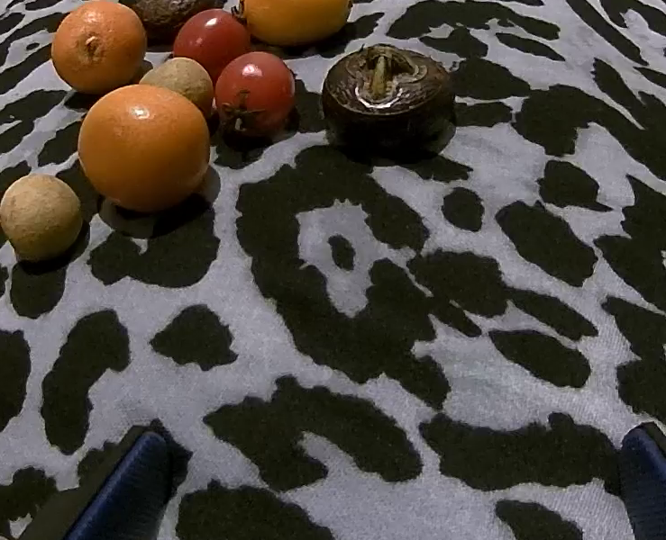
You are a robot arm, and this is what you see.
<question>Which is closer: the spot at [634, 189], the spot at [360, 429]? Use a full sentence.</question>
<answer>In this photo, of the spot at [634, 189] and the spot at [360, 429], the one closer to the camera is the spot at [360, 429].</answer>
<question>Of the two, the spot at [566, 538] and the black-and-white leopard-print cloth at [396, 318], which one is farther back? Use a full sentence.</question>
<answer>Of the spot at [566, 538] and the black-and-white leopard-print cloth at [396, 318], the one sitting further away is the black-and-white leopard-print cloth at [396, 318].</answer>
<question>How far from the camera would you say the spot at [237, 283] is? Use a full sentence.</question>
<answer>From the viewpoint of this photo, the spot at [237, 283] is 14.0 centimeters away.</answer>
